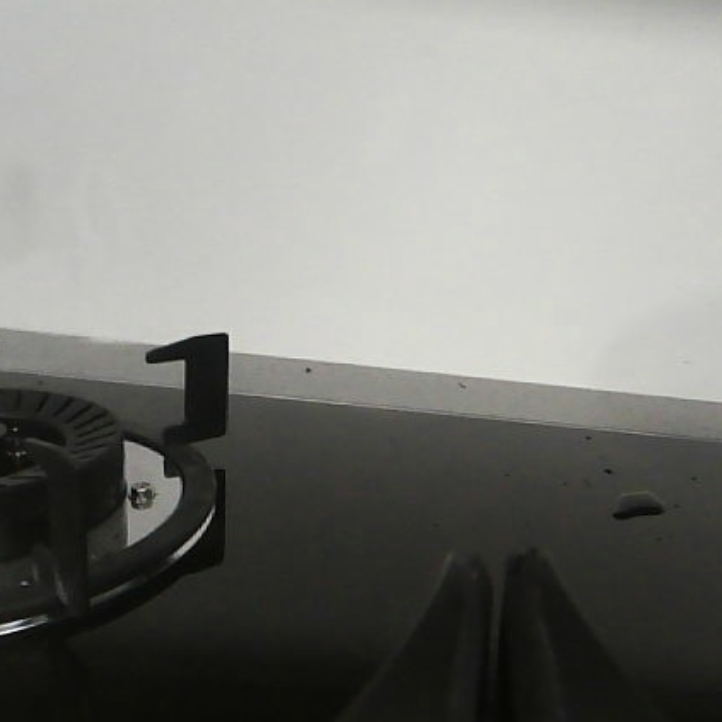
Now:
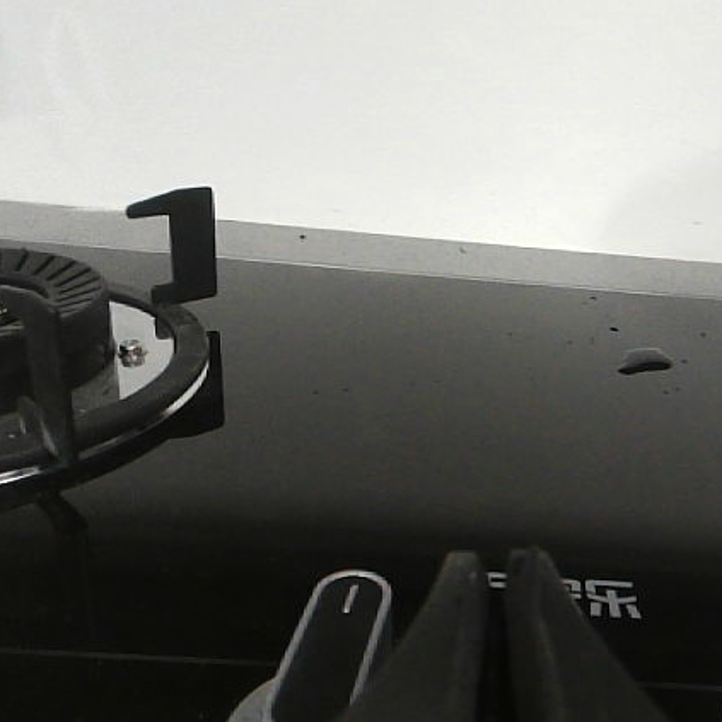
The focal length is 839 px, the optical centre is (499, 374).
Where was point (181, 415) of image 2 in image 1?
[187, 559]
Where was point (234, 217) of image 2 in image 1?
[243, 350]
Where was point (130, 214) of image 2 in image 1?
[149, 359]
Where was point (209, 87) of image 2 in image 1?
[227, 232]
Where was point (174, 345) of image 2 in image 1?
[183, 486]
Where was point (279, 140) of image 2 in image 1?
[290, 280]
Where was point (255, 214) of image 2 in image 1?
[263, 347]
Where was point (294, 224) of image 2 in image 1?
[300, 357]
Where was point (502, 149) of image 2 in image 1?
[501, 291]
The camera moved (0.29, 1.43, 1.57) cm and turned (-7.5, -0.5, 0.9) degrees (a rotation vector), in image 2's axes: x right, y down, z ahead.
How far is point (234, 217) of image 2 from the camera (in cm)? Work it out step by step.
In image 1: (243, 350)
Lens distortion: small
With the camera's turn undone = (243, 350) rotated by (7.5, 0.5, -0.9) degrees = (247, 243)
Parallax in y = 243 - 217 = 26 px
Pixels from centre = 243 - 374 = -131 px
Depth = (focal length * move down - pixels from centre * move ahead) / parallax = (839 * 1.43 - (-131) * 1.57) / 26 = (1199.77 - (-205.67)) / 26 = 1405.44 / 26 = 54.1 cm
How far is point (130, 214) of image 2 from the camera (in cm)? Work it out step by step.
In image 1: (149, 359)
Lens distortion: small
With the camera's turn undone = (149, 359) rotated by (7.5, 0.5, -0.9) degrees = (153, 254)
Parallax in y = 254 - 214 = 40 px
Pixels from centre = 254 - 374 = -120 px
Depth = (focal length * move down - pixels from centre * move ahead) / parallax = (839 * 1.43 - (-120) * 1.57) / 40 = (1199.77 - (-188.4)) / 40 = 1388.17 / 40 = 34.7 cm
